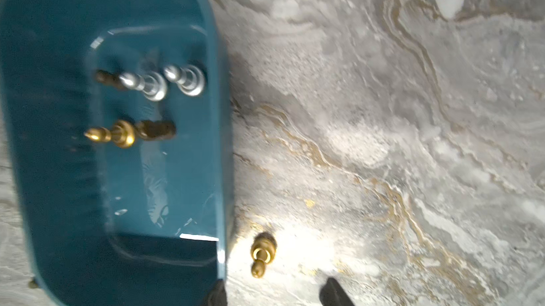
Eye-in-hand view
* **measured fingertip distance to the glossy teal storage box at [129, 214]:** 205 mm.
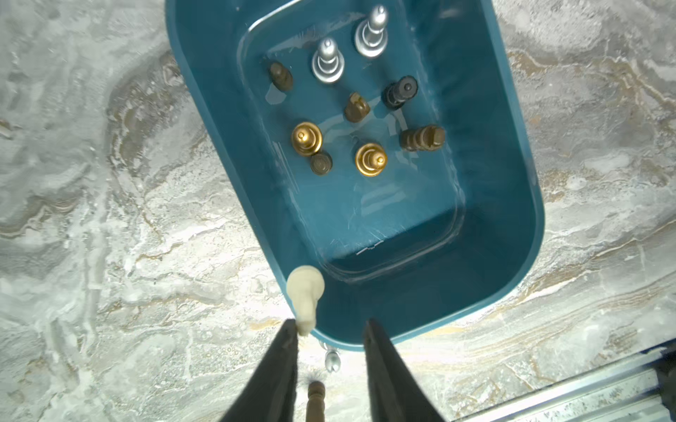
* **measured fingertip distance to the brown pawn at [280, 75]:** 153 mm.
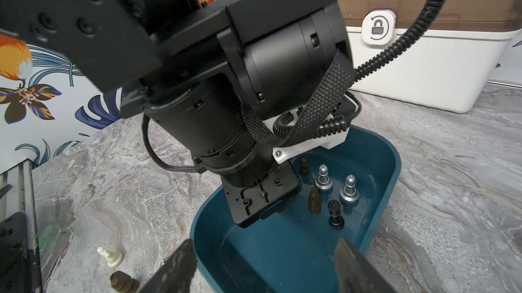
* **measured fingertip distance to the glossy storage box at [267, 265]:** 177 mm.
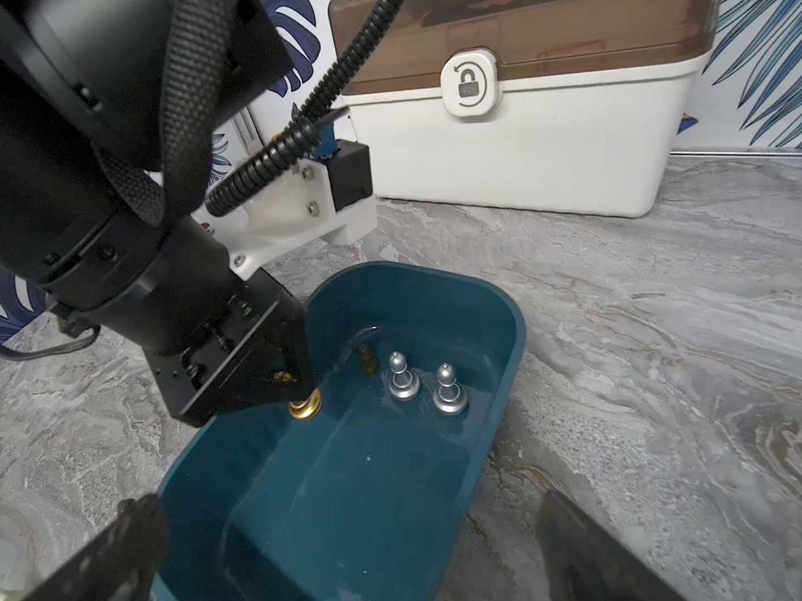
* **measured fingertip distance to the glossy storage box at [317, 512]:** 180 mm.
